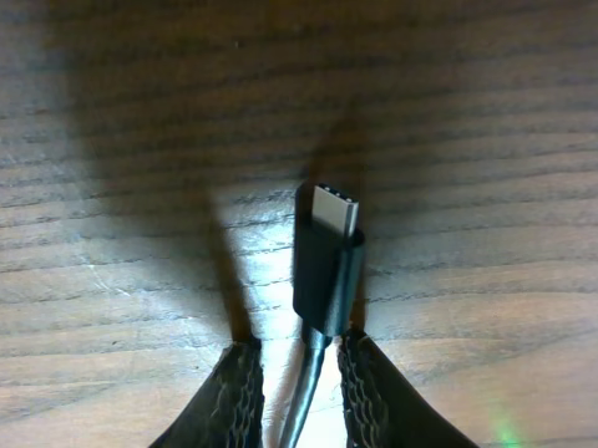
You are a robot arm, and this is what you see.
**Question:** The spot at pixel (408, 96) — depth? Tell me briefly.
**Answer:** Looks like 6.1 cm.

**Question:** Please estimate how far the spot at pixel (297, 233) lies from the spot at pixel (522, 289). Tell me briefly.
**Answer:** About 5.3 cm, straight-line.

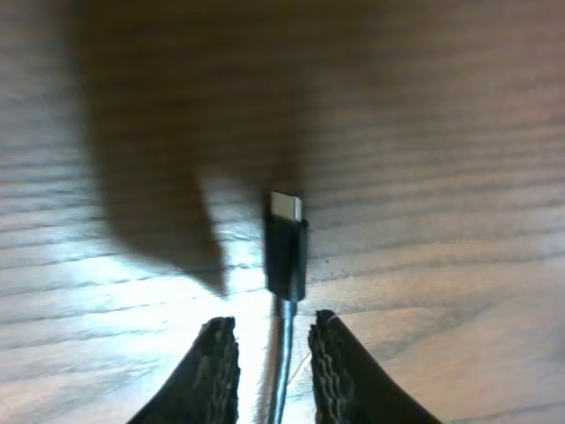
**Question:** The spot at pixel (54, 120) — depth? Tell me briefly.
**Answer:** Looks like 8.1 cm.

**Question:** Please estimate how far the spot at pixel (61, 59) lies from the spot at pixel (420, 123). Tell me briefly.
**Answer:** About 8.6 cm, straight-line.

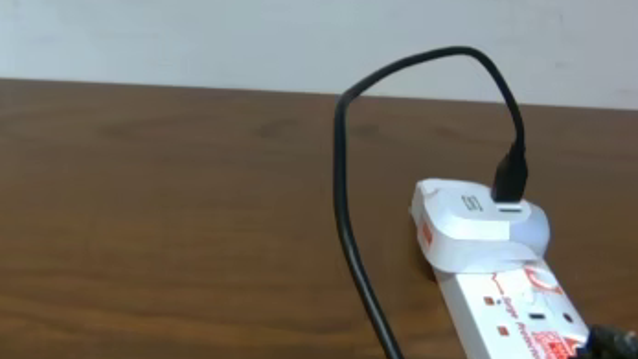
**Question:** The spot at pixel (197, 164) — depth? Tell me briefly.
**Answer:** Looks like 47.8 cm.

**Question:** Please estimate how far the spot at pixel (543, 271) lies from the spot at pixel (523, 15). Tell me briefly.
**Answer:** About 31.7 cm, straight-line.

